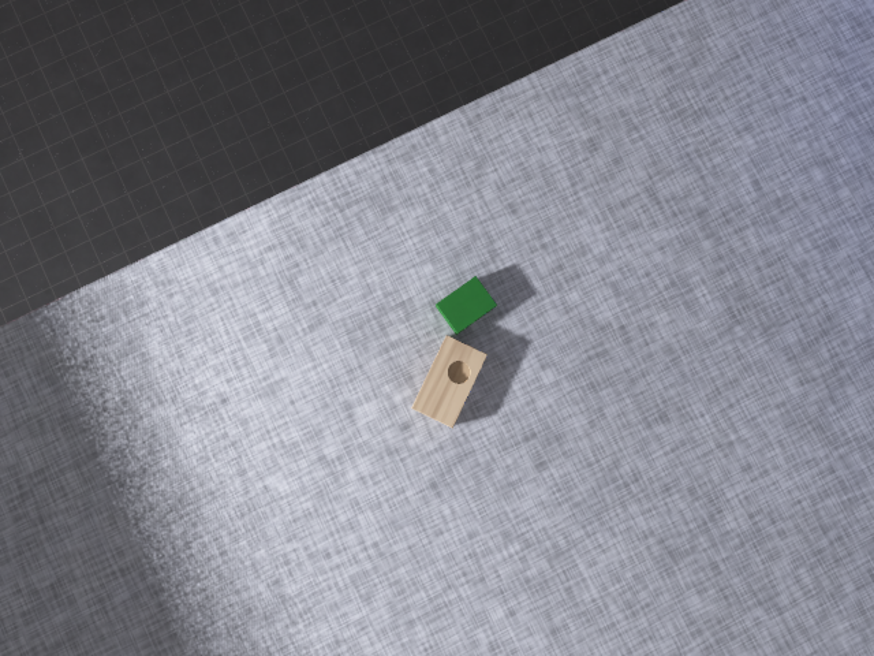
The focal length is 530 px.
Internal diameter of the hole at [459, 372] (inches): 0.7
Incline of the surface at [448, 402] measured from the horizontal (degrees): 0
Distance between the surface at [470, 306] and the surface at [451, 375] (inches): 2.2
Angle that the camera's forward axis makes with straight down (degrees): 4
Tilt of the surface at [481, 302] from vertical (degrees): 90
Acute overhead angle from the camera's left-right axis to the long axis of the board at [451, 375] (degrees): 64
